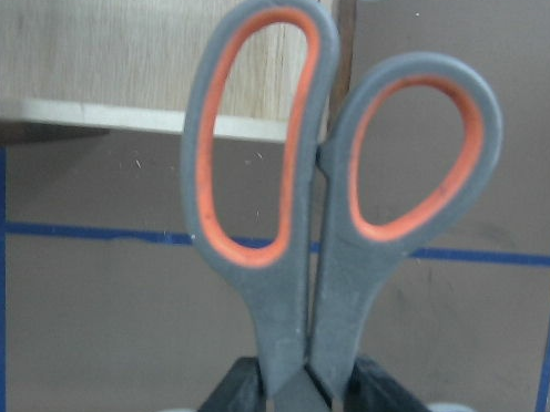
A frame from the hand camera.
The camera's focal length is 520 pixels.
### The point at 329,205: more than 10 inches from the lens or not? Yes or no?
no

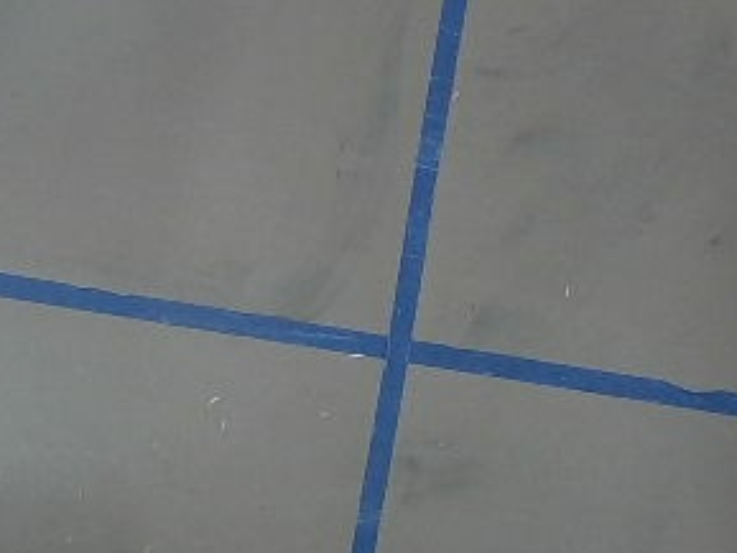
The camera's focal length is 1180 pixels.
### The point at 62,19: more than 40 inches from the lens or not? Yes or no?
no

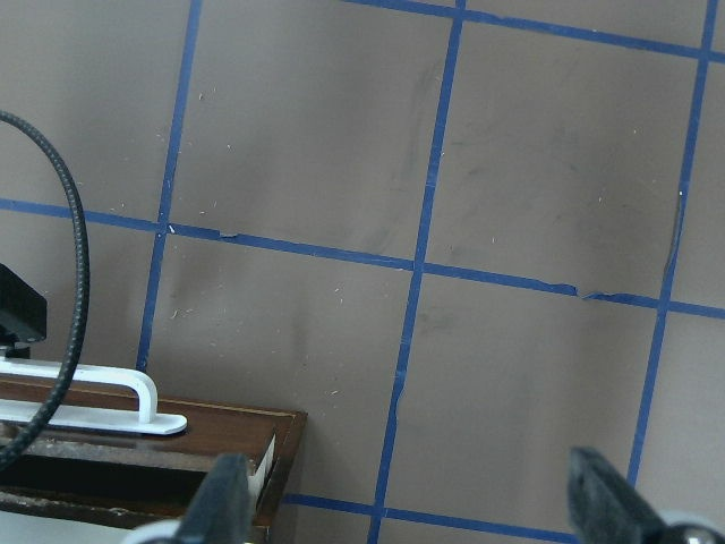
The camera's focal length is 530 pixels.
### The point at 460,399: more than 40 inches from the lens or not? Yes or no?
no

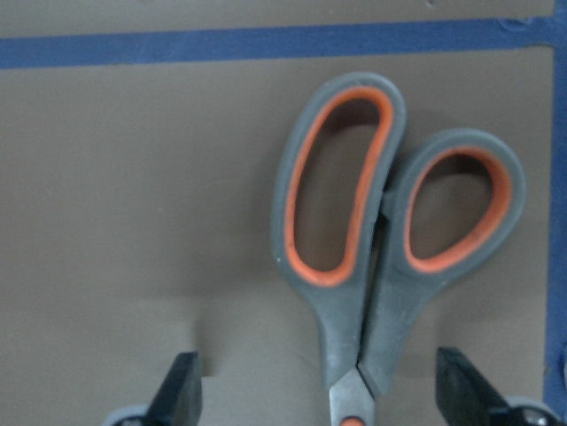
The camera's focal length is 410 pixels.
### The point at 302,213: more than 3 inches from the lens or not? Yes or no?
yes

